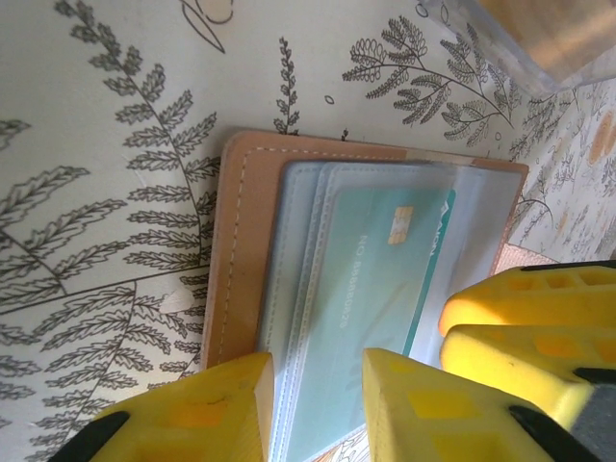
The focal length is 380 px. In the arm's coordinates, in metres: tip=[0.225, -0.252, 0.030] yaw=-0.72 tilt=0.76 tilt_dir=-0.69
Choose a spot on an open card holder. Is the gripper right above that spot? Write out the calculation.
Open card holder: at (230, 250)
Spot straight below the gripper: (295, 351)
Gap right in the picture ~ -0.014 m
Gap up in the picture ~ 0.034 m
Picture right, in the arm's axes = (cos(yaw), sin(yaw)) = (cos(-0.72), sin(-0.72)) = (0.752, -0.659)
Picture up, in the arm's axes = (-sin(yaw), cos(yaw)) = (0.659, 0.752)
Move = gap right * picture right + gap up * picture up = -0.014 * (0.752, -0.659) + 0.034 * (0.659, 0.752) = (0.012, 0.035) m
Goal = tip + move = (0.225, -0.252) + (0.012, 0.035) = (0.237, -0.217) m
Length of the move = sqrt(0.012**2 + 0.035**2) = 0.037 m
Lined up (within 0.02 m)? 0.037 >= 0.02, so no
